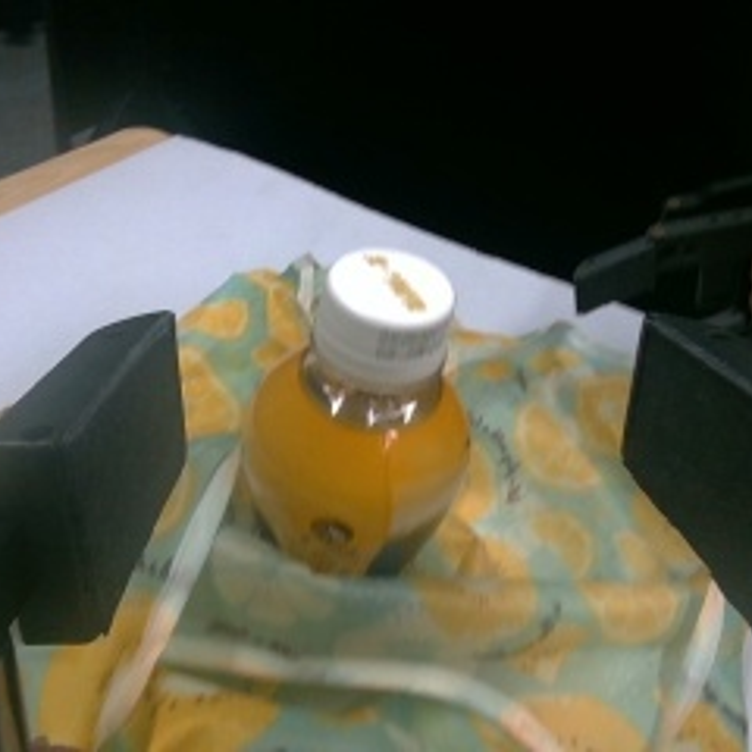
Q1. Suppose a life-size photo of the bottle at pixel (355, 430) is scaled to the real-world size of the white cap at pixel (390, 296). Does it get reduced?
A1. yes

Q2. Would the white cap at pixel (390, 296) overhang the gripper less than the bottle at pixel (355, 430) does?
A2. yes

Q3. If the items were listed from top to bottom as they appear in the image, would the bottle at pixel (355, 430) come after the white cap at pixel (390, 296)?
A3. yes

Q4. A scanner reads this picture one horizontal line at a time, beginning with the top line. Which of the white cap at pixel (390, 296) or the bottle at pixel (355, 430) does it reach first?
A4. the white cap

